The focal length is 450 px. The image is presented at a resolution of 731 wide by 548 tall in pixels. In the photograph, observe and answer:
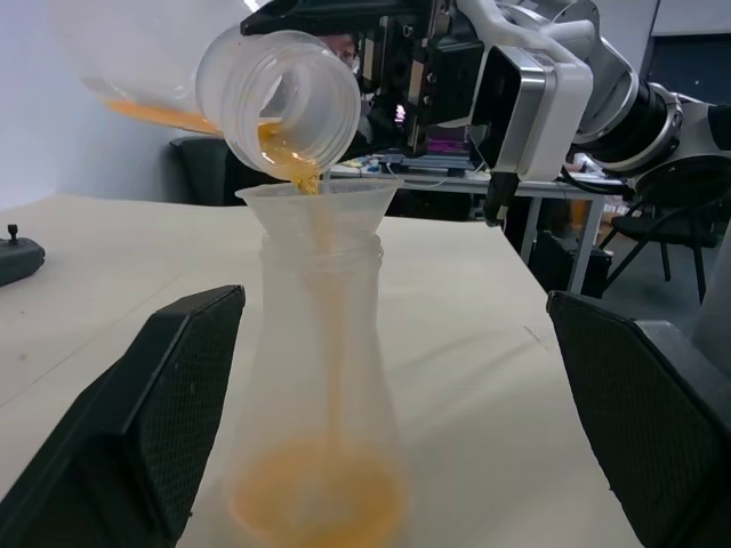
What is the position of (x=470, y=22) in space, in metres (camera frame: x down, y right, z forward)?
(-0.107, 0.044, 0.189)

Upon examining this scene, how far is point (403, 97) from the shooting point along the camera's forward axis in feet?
0.65

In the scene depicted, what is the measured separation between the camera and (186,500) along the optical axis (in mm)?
69

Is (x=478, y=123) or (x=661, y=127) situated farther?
(x=661, y=127)

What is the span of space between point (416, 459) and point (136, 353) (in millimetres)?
215

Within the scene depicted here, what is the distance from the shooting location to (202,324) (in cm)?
7.5

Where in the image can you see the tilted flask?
(274, 98)

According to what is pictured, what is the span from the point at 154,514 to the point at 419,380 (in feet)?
0.92

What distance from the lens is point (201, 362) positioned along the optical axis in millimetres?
74

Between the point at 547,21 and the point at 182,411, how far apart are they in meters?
0.24

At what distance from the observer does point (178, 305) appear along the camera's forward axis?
0.08 m

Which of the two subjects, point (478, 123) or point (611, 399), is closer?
point (611, 399)

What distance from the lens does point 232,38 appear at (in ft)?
0.54

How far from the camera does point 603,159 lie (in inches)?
12.01

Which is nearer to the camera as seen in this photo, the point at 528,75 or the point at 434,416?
the point at 528,75

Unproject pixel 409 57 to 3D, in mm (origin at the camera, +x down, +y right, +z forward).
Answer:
(-91, 18, 188)

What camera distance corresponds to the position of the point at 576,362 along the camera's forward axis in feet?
0.29

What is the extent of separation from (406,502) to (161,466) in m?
0.19
